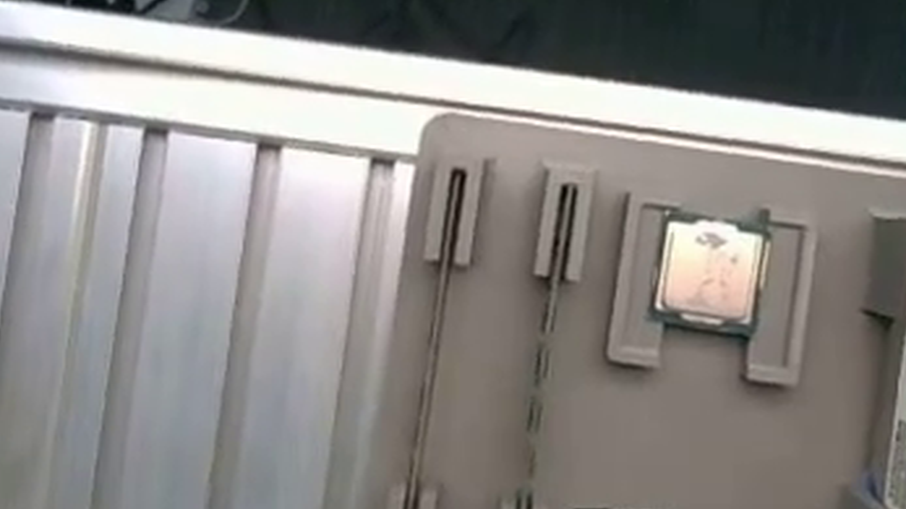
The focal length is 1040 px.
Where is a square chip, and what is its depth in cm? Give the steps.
Pixel: (711, 259)
Edge pixels: (703, 327), (718, 221)
Apparent size = √((718 - 703)² + (327 - 221)²) = 107 px
Physical size ≈ 3.6 cm
Distance from the camera = focal length · physical size / apparent size = 1040 · 3.6 / 107 = 35.0 cm
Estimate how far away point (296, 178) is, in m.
0.36
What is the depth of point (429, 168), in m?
0.35
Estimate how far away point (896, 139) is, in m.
0.37
